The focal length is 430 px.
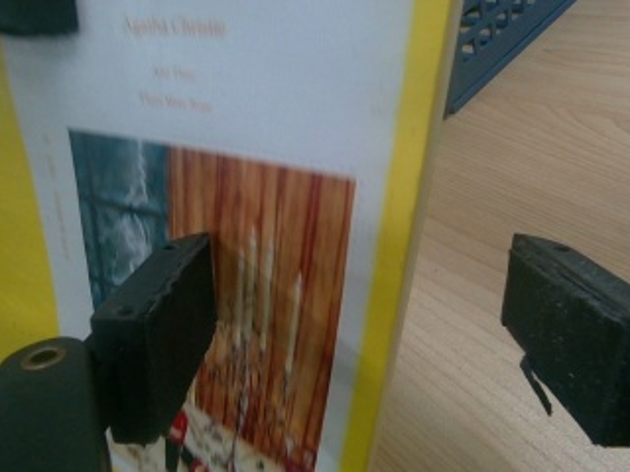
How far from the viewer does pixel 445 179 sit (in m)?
0.238

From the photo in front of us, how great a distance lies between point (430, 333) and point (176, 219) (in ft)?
0.394

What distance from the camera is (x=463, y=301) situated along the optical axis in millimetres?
187

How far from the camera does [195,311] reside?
0.083 metres

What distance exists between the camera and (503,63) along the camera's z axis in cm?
28.3

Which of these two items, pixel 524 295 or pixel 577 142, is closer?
pixel 524 295

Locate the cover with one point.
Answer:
(231,148)

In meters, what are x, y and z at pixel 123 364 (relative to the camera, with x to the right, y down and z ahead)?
(-0.029, 0.019, 0.065)

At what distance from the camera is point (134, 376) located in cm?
6.5

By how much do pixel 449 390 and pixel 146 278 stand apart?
0.134 meters

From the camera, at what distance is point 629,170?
0.655 ft

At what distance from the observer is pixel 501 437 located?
149 mm

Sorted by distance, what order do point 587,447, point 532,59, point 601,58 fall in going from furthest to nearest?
point 532,59 → point 601,58 → point 587,447

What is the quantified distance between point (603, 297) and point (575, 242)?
139 millimetres

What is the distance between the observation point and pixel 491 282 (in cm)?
18.8

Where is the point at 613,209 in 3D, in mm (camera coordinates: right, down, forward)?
(135, -12, 189)

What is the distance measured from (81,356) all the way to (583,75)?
0.975 feet

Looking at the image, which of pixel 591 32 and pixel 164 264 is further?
pixel 591 32
